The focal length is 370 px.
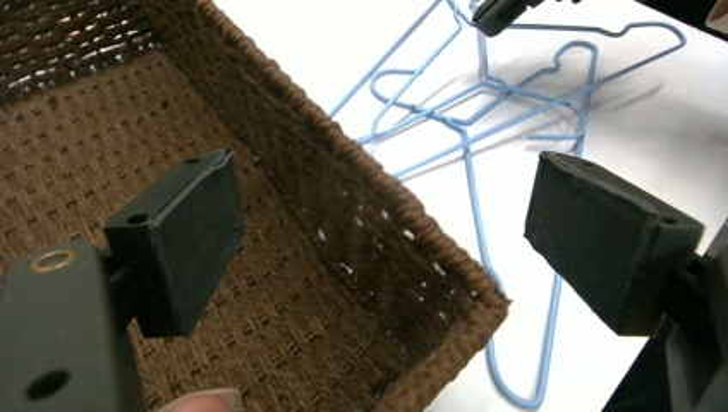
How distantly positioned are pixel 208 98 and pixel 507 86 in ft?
0.91

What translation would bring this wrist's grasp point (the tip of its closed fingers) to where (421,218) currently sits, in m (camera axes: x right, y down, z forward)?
(0.016, 0.009, 0.027)

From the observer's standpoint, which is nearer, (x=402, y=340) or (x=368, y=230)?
(x=368, y=230)

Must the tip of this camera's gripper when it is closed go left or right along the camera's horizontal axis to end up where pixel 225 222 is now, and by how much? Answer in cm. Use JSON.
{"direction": "left", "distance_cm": 3.9}

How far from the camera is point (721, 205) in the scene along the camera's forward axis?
0.31 metres

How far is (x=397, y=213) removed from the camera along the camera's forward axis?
0.459ft

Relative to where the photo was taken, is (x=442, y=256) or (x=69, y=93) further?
(x=69, y=93)

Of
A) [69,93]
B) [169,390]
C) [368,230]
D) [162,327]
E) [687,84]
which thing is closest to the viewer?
[162,327]

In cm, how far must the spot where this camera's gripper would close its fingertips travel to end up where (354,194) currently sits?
5.9

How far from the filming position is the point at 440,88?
0.36 m

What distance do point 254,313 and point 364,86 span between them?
228 mm

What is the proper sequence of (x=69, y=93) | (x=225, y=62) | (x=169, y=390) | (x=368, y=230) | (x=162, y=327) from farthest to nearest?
1. (x=69, y=93)
2. (x=225, y=62)
3. (x=169, y=390)
4. (x=368, y=230)
5. (x=162, y=327)

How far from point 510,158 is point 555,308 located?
0.425 feet

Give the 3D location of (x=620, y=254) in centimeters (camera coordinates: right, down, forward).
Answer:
(5.0, 1.0, 7.3)

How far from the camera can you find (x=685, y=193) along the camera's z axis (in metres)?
0.31

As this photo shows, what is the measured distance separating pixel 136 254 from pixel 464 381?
7.99 inches

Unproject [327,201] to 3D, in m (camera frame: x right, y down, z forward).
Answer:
(-0.020, -0.003, 0.201)

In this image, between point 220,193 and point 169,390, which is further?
point 169,390

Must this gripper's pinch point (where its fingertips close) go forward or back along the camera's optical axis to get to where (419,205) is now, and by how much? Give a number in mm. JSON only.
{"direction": "forward", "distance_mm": 29}

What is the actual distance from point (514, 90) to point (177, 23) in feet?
0.98

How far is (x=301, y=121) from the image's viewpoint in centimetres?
17.1

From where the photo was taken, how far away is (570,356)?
231mm

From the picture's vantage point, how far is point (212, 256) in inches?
3.37

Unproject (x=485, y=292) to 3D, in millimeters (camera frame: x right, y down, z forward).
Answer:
(39, 28, 121)

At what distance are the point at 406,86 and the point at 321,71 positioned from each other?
3.23 inches

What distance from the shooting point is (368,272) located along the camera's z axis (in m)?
0.20

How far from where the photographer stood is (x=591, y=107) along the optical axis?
0.36 meters
